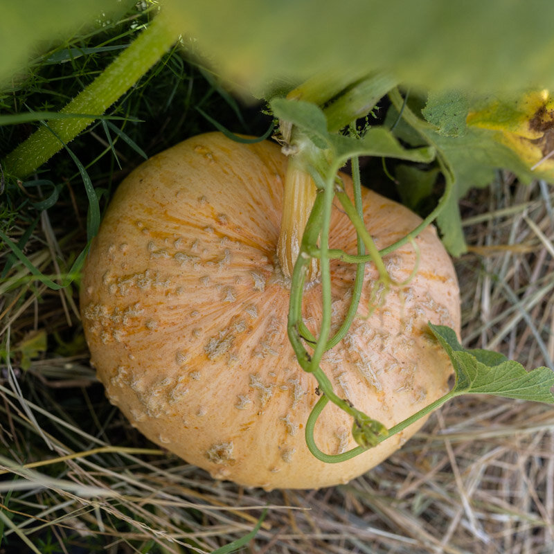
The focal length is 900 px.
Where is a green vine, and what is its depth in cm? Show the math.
Position in the image: (363, 257)
Edges: (335, 462), (365, 85)
Span in the image = sqrt((365 - 335)**2 + (462 - 85)**2) = 378 px
Actual span ~ 23.2 cm
Depth = focal length * actual span / span in the image = 900 * 23.2 / 378 = 55.2 cm
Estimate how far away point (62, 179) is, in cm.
72.7
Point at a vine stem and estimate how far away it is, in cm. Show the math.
Position in the image: (378, 438)
Edges: (306, 442), (457, 395)
Span in the image = sqrt((457 - 306)**2 + (442 - 395)**2) = 158 px
Actual span ~ 10.1 cm
Depth = focal length * actual span / span in the image = 900 * 10.1 / 158 = 57.5 cm
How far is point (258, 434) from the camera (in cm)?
61.8
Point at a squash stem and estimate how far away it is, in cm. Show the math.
Position in the image: (296, 219)
Edges: (289, 278), (296, 158)
Span in the image = sqrt((296 - 289)**2 + (278 - 158)**2) = 120 px
Actual span ~ 8.1 cm
Depth = focal length * actual span / span in the image = 900 * 8.1 / 120 = 60.8 cm
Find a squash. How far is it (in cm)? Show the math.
Position in the image: (235, 316)
Edges: (97, 235), (421, 407)
Span in the image = sqrt((421 - 97)**2 + (407 - 235)**2) = 367 px
Actual span ~ 25.6 cm
Depth = focal length * actual span / span in the image = 900 * 25.6 / 367 = 62.8 cm
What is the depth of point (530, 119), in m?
0.66
